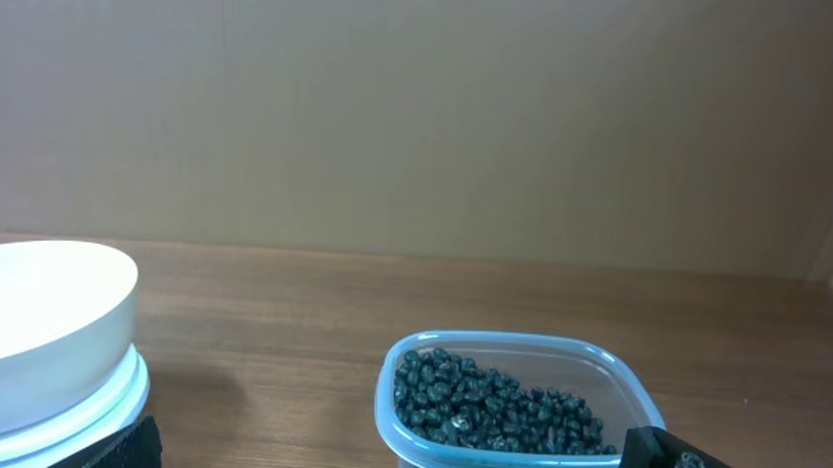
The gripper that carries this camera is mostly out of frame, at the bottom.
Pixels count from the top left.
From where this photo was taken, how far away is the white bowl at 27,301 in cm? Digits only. 36.7
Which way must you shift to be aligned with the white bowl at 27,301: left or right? left
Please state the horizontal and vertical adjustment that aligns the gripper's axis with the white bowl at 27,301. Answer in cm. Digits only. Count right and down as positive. [-28.3, 10.3]
